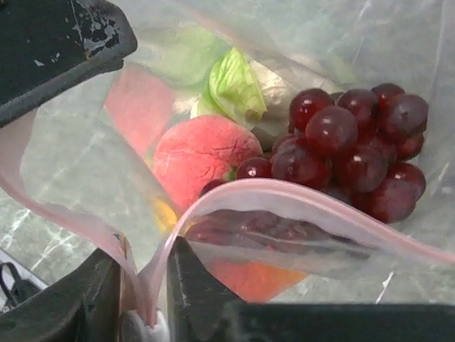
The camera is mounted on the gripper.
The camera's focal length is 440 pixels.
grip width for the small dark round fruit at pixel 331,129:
2.7 cm
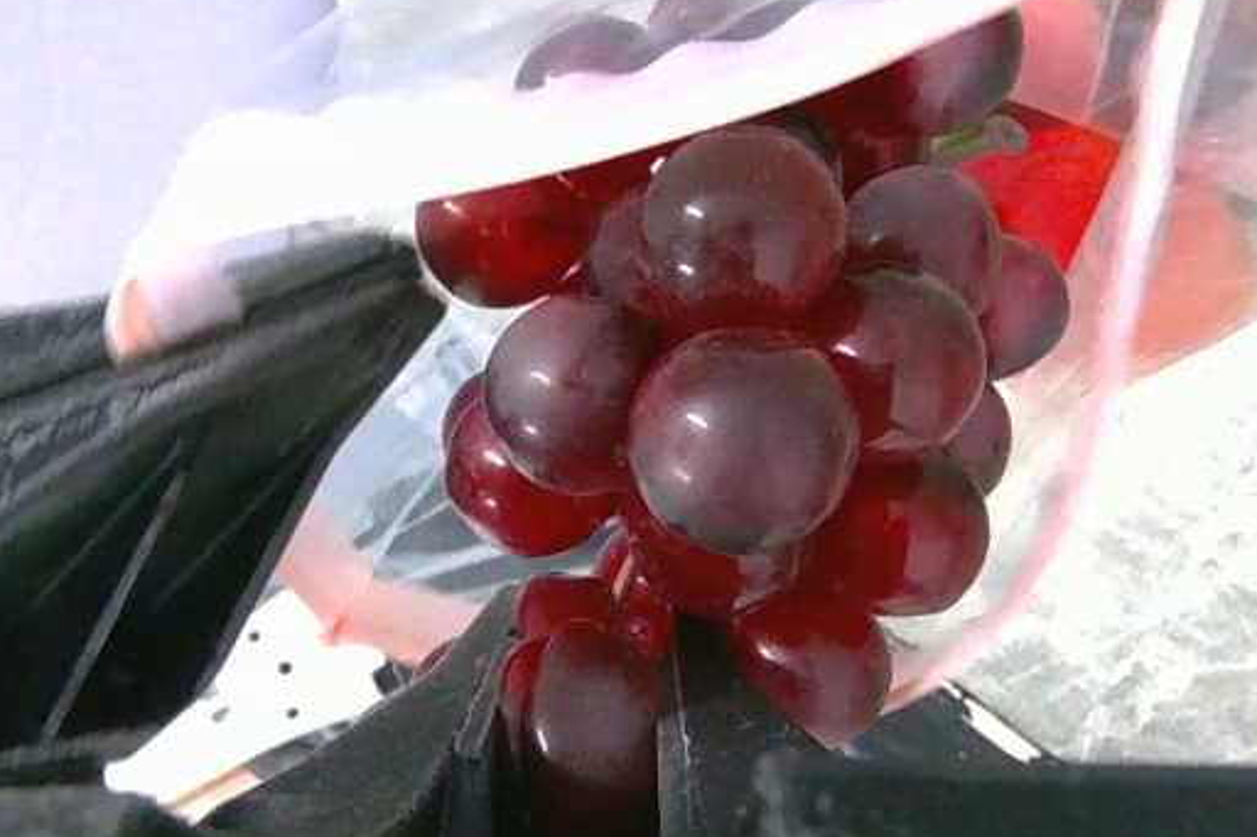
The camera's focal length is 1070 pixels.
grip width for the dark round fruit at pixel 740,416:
2.2 cm
